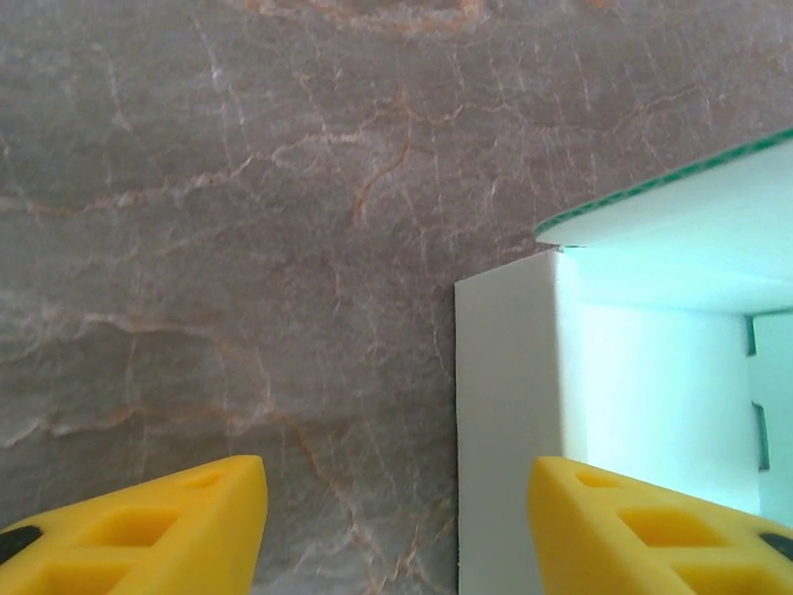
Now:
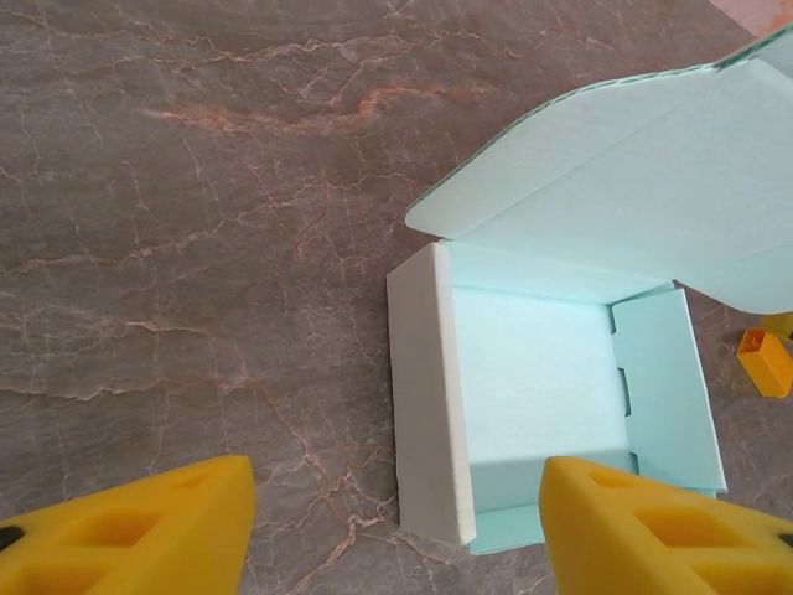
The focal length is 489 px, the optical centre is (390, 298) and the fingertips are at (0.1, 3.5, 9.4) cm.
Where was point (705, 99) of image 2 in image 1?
out of view
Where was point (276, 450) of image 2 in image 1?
[311, 521]
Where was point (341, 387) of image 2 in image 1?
[410, 424]
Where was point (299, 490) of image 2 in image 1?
[340, 581]
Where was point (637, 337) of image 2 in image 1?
[785, 364]
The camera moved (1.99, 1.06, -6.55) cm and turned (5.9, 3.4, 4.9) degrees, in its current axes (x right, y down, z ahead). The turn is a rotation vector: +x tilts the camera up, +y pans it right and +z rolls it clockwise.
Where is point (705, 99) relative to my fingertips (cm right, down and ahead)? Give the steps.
In image 1: out of view, so can't triangulate
Depth by eye ≈ 10.2 cm
Right of the camera = (x − centre x) × depth ÷ focal length = (705 − 390) × 10.2 ÷ 489 = 6.6 cm
Down from the camera = (y − centre y) × depth ÷ focal length = (99 − 298) × 10.2 ÷ 489 = -4.2 cm
Offset = (right, down, depth) − fingertips = (6.6, -4.2, 10.2) − (0.1, 3.5, 9.4) = (6.5, -7.7, 0.8) cm
Between the fingers? no
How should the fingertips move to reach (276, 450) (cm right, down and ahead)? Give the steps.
In image 1: (311, 521)
Lens distortion: small
Without the rotation = (311, 521) rotated by (-5.9, -3.4, -4.9) degrees = (299, 596)
Disparity in y = 596 − 450 = 146 px
Pixels from centre = 596 − 298 = 298 px
Depth = (focal length × move down − pixels from centre × move ahead) ÷ disparity = (489 × 1.06 − 298 × (-6.55)) ÷ 146 = (518.34 − (-1951.9)) ÷ 146 = 2470.24 ÷ 146 = 16.9 cm
Right of the camera = (x − centre x) × depth ÷ focal length = (276 − 390) × 16.9 ÷ 489 = -3.9 cm
Down from the camera = (y − centre y) × depth ÷ focal length = (450 − 298) × 16.9 ÷ 489 = 5.3 cm
Offset = (right, down, depth) − fingertips = (-3.9, 5.3, 16.9) − (0.1, 3.5, 9.4) = (-4.0, 1.8, 7.5) cm
Between the fingers? no
